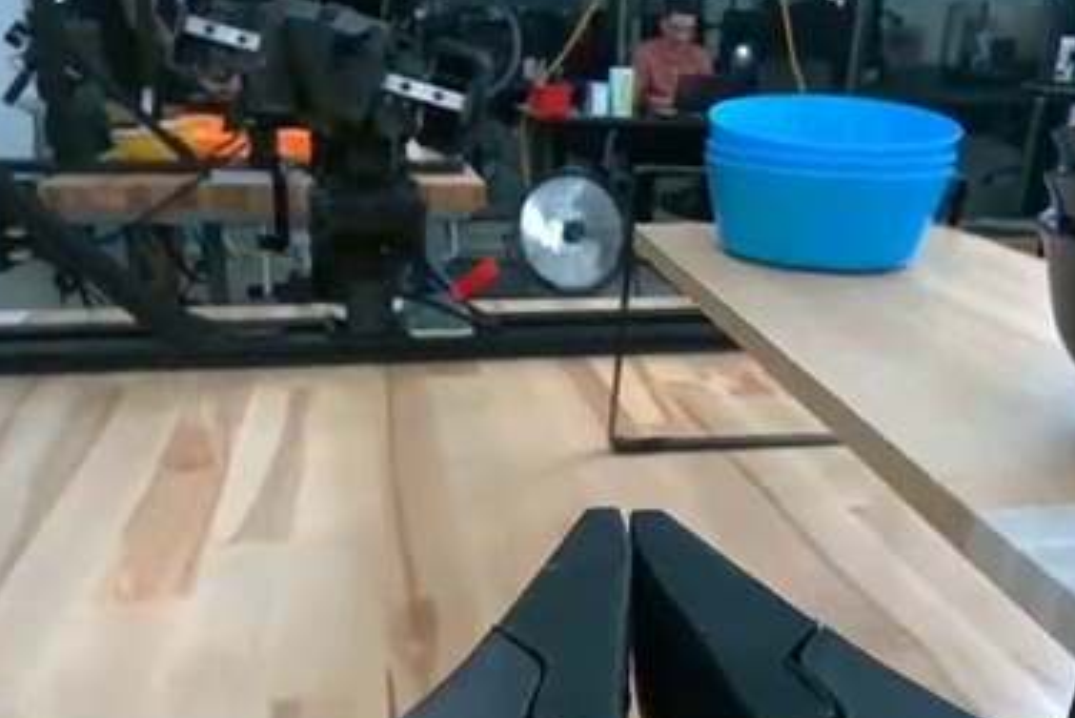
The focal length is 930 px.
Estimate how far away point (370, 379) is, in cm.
71.4
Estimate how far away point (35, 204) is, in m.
0.659
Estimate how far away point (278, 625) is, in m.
0.412
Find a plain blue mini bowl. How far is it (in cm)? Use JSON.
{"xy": [801, 218], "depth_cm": 41.1}
